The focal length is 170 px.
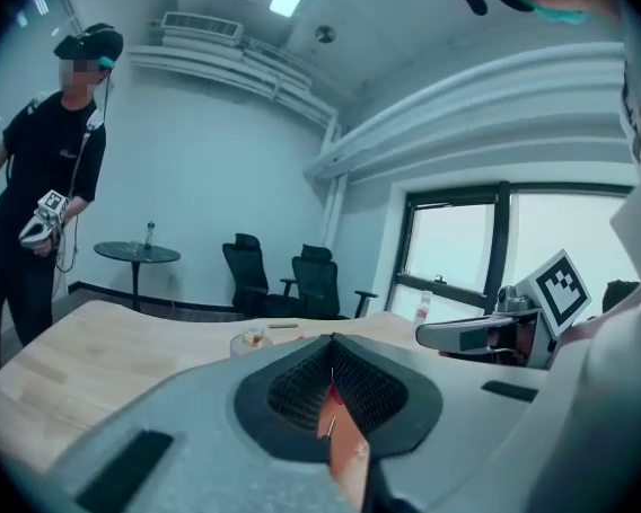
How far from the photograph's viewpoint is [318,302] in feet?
5.09

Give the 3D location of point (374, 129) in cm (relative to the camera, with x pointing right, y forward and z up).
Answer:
(39.8, 105.6, 95.5)

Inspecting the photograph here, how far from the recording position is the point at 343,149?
1.41 m

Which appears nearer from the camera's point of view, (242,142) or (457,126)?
(457,126)

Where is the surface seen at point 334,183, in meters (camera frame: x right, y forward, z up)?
(0.172, 1.990, 0.907)

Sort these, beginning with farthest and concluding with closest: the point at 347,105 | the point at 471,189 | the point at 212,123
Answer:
the point at 347,105 → the point at 212,123 → the point at 471,189

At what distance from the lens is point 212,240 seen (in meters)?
1.73

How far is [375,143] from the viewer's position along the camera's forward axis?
1.25 meters

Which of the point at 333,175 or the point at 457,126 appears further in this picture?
the point at 333,175

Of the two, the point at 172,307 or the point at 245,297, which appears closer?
the point at 245,297

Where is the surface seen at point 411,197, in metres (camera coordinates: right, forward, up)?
(0.920, 1.545, 0.593)

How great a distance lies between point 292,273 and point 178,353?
6.329 ft

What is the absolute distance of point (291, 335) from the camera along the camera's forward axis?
535 mm

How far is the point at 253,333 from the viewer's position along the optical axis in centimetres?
22.7

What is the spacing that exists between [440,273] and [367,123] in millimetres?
1366

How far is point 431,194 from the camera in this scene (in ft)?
4.45

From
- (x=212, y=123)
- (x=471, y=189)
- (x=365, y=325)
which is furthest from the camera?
(x=212, y=123)

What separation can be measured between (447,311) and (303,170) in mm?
2256

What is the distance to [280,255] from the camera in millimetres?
2132

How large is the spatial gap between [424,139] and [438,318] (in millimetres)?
1468

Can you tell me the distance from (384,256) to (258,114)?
2292mm

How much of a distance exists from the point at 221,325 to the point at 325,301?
1.17m

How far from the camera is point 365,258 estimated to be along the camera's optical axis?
1.65m
